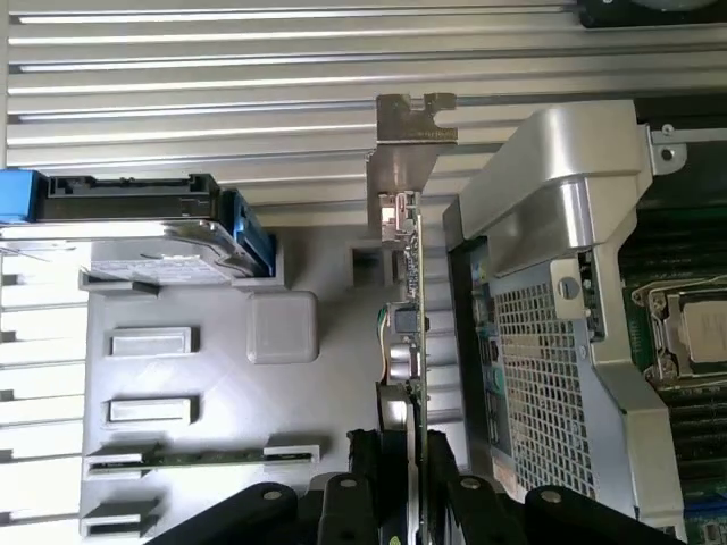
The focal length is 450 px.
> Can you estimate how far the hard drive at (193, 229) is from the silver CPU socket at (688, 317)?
approximately 0.332 m
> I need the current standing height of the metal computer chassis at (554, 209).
approximately 0.169 m
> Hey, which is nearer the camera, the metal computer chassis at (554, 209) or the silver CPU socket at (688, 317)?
the metal computer chassis
